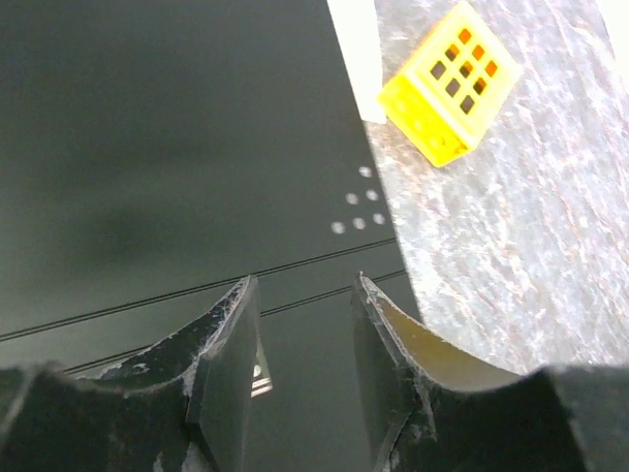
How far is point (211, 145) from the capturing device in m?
0.228

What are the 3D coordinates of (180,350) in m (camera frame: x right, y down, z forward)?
(-0.026, 0.022, 0.085)

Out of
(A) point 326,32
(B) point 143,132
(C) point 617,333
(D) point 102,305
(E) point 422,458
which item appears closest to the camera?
(E) point 422,458

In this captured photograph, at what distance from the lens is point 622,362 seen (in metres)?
0.353

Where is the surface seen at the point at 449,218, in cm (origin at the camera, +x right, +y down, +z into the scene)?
(9.0, -1.2, 29.8)

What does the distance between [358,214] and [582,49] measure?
0.333 m

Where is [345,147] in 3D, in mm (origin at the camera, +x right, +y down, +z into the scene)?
(19, -53, 269)

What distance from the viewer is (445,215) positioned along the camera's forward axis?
0.297 meters

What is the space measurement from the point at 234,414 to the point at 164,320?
11.5cm

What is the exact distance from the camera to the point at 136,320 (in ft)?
0.638

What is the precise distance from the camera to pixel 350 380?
23.7 centimetres

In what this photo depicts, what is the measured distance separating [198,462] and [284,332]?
15.9cm

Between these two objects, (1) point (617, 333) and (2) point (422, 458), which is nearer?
(2) point (422, 458)

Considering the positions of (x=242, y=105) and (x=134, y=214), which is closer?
(x=134, y=214)

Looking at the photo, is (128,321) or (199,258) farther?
(199,258)

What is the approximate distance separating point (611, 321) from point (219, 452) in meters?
0.378

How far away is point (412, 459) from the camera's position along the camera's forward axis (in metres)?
0.063

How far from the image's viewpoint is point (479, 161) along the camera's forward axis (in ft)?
1.065

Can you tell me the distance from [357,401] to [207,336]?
0.166m

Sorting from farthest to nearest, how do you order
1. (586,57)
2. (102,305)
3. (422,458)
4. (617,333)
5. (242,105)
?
(586,57) > (617,333) > (242,105) > (102,305) > (422,458)

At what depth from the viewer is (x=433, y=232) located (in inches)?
11.37

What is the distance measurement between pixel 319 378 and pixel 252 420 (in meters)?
0.040

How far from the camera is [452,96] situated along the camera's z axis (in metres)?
0.275
